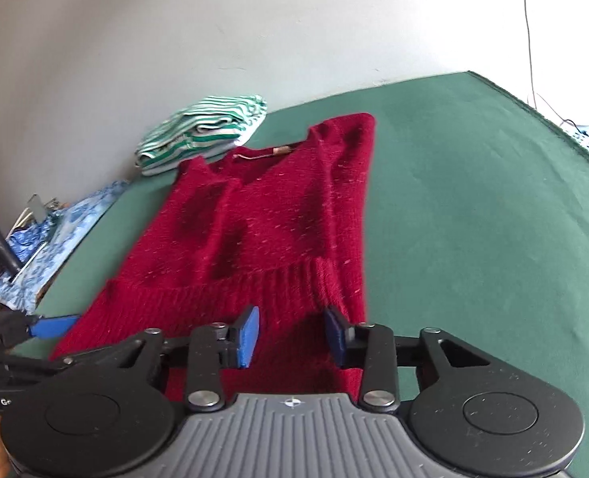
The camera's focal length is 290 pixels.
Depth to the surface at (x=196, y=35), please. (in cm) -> 48.2 cm
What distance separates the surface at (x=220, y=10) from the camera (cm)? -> 44.8 cm
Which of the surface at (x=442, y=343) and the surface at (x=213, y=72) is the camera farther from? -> the surface at (x=213, y=72)
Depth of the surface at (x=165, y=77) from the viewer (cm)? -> 54.1 cm
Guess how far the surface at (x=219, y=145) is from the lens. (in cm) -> 48.9 cm
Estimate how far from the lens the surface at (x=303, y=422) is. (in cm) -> 5.2 cm
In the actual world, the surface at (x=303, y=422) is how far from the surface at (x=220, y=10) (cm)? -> 64.2 cm
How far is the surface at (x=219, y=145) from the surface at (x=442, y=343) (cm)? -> 48.5 cm
